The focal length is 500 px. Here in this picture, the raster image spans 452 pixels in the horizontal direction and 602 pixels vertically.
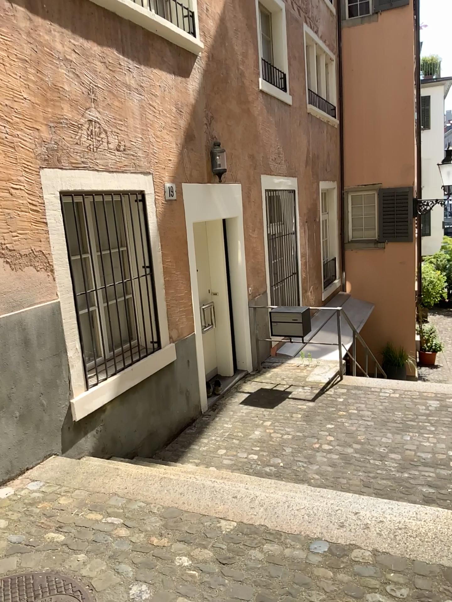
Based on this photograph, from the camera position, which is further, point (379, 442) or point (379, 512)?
point (379, 442)

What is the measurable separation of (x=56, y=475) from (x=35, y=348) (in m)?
0.80

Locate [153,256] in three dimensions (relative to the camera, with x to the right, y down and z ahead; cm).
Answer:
(-68, -40, 463)

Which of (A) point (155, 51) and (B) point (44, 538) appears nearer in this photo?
(B) point (44, 538)

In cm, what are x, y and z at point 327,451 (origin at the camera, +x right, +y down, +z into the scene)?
(87, 132, 432)

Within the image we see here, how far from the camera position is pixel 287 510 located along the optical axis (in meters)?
2.51

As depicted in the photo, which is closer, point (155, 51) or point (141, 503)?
point (141, 503)

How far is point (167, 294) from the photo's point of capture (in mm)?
4742

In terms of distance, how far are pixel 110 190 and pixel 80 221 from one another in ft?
1.42

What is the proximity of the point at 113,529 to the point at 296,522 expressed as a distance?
0.91 meters

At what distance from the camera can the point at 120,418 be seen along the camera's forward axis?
404cm

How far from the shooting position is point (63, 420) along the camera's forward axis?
3.45m

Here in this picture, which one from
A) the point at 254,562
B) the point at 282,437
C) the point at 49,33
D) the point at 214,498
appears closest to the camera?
the point at 254,562

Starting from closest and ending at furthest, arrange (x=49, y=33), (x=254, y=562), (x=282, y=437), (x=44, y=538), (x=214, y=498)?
(x=254, y=562), (x=44, y=538), (x=214, y=498), (x=49, y=33), (x=282, y=437)

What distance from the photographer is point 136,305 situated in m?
4.69

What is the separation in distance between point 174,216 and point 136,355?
53.6 inches

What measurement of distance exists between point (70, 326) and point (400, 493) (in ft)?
8.74

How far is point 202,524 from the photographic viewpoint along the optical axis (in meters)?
2.46

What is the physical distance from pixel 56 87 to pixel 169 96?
1575mm

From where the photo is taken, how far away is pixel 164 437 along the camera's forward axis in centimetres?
474

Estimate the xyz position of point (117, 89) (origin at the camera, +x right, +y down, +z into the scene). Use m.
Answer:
(-0.87, -1.67, 3.97)

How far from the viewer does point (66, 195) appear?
3639 millimetres

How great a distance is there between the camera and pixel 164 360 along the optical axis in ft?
15.0
